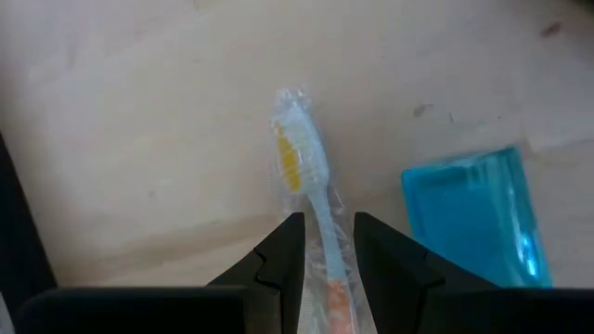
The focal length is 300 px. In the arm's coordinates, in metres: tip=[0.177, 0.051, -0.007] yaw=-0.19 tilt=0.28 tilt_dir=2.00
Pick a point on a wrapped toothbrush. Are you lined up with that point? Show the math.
Wrapped toothbrush: at (302, 176)
Spot straight below the gripper: (327, 220)
Error right in the picture: about -0.009 m
Error up in the picture: about 0.017 m
Picture right, in the arm's axes = (cos(yaw), sin(yaw)) = (cos(-0.19), sin(-0.19)) = (0.982, -0.189)
Picture up, in the arm's axes = (-sin(yaw), cos(yaw)) = (0.189, 0.982)
Move = error right * picture right + error up * picture up = -0.009 * (0.982, -0.189) + 0.017 * (0.189, 0.982) = (-0.006, 0.018) m
New position = tip + move = (0.177, 0.051) + (-0.006, 0.018) = (0.171, 0.069) m
Length of the move = sqrt((-0.006)^2 + 0.018^2) = 0.019 m
Lined up (within 0.02 m)? 0.019 < 0.02, so yes
